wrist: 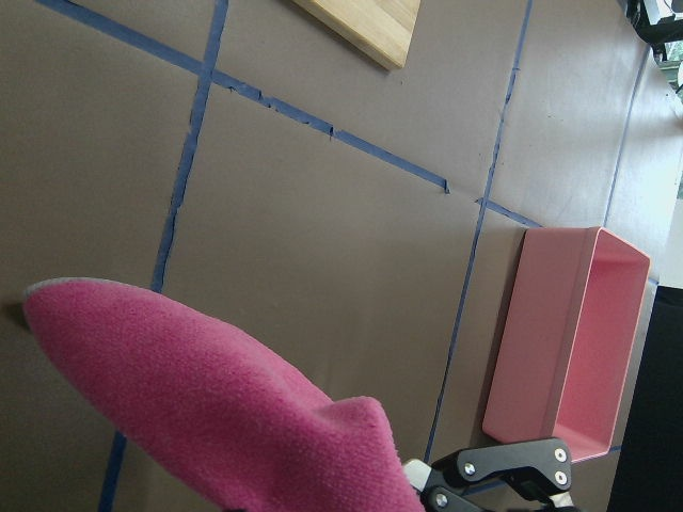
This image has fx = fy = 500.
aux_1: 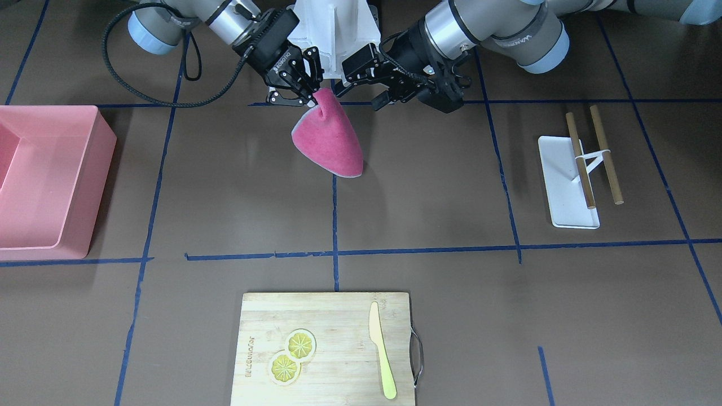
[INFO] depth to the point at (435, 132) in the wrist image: 55 centimeters
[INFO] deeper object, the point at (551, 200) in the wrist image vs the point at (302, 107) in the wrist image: The point at (551, 200) in the wrist image
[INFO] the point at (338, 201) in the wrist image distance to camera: 47 centimeters
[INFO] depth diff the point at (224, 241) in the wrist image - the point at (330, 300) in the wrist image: -9 centimeters
